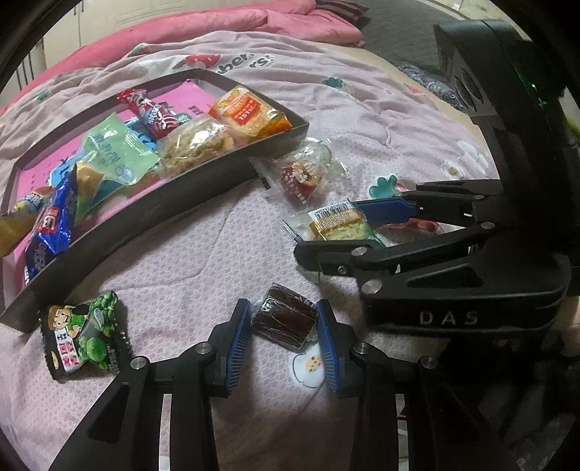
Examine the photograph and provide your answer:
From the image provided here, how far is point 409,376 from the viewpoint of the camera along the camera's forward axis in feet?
0.207

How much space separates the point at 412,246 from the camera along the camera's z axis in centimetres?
8.1

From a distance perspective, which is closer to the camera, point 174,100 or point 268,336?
point 268,336

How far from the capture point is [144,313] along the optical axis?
0.108m

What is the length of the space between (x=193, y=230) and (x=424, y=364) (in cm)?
14.9

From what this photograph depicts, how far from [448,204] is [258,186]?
140 mm

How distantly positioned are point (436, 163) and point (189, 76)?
364 millimetres

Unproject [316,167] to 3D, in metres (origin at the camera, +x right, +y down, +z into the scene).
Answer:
(0.023, -0.059, 0.156)

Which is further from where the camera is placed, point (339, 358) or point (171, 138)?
point (171, 138)

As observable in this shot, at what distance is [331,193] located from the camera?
17.6 centimetres

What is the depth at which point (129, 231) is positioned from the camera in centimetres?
11.6

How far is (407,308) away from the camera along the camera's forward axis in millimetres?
63

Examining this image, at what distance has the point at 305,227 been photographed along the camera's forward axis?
0.156m

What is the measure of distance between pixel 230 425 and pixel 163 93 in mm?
367

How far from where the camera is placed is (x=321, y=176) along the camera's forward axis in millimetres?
161

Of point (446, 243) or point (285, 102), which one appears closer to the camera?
point (446, 243)

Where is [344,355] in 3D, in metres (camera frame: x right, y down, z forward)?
(0.023, 0.041, 0.076)

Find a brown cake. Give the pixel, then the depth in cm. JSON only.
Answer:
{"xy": [284, 319], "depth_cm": 10.6}
